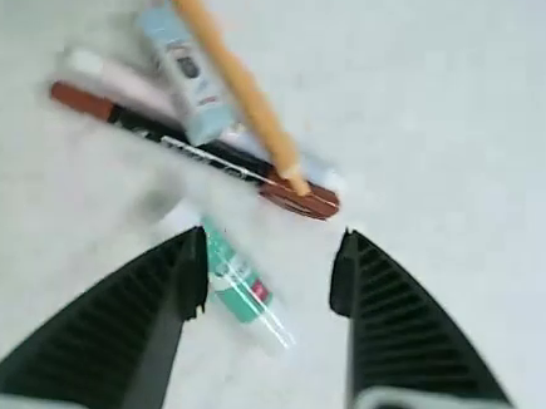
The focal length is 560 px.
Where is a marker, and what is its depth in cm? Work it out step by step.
Position in the image: (320, 205)
Edges: (54, 83), (336, 213)
Size in pixels = √((336 - 54)² + (213 - 83)²) = 311 px
Actual size ≈ 13.8 cm
Depth = focal length · actual size / size in pixels = 560 · 13.8 / 311 = 24.8 cm
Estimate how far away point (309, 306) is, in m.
0.271
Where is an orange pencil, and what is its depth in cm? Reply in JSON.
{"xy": [256, 108], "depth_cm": 24.9}
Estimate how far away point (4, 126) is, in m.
0.230
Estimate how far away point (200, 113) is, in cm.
22.6
